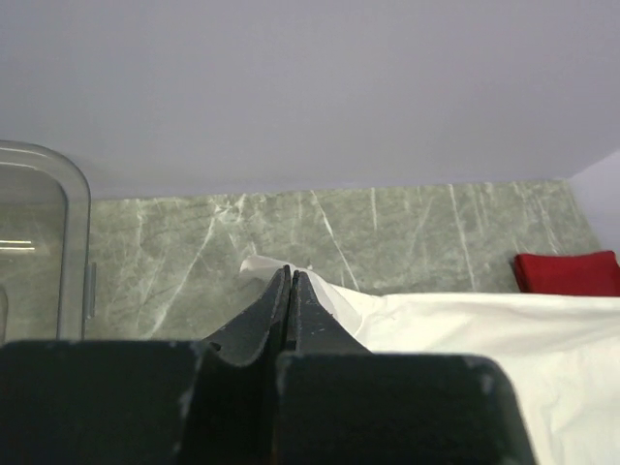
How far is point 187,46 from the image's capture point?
0.775ft

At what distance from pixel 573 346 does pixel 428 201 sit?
260mm

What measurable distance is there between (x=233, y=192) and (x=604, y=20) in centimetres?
37.6

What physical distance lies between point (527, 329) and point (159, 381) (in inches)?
20.89

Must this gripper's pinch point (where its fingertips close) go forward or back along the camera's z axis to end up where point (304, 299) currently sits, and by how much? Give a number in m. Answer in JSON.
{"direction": "back", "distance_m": 0.040}

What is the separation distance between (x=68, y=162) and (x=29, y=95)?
1.76 inches

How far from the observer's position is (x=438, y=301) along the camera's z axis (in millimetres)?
434

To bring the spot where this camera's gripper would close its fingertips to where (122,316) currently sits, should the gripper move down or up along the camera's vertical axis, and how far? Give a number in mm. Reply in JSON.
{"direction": "down", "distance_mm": 50}

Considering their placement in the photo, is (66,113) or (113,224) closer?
(66,113)

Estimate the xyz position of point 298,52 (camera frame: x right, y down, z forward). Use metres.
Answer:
(-0.007, -0.129, 0.266)

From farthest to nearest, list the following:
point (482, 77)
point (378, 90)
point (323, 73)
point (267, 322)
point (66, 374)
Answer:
point (482, 77), point (378, 90), point (323, 73), point (267, 322), point (66, 374)

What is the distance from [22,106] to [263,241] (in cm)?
22.7

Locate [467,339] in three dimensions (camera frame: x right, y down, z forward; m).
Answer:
(0.185, 0.122, 0.439)

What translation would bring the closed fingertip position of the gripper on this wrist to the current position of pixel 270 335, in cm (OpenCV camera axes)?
(-0.2, 0.5, -6.5)

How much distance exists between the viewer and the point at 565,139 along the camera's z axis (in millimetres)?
550

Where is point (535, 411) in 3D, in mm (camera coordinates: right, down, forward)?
(276, 215, 457)

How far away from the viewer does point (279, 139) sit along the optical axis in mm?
350

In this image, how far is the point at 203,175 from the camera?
368 millimetres

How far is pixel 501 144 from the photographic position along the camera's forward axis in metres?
0.50

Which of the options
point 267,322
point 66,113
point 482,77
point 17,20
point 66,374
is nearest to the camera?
point 66,374

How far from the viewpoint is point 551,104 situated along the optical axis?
1.447ft

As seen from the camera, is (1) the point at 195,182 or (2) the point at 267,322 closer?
(2) the point at 267,322

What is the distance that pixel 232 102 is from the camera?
29.2 centimetres

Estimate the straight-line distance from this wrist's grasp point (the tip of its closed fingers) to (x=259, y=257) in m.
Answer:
0.24

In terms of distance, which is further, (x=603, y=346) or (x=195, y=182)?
(x=603, y=346)

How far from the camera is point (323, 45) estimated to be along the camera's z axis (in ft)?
0.87

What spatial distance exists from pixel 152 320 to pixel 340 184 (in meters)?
0.26
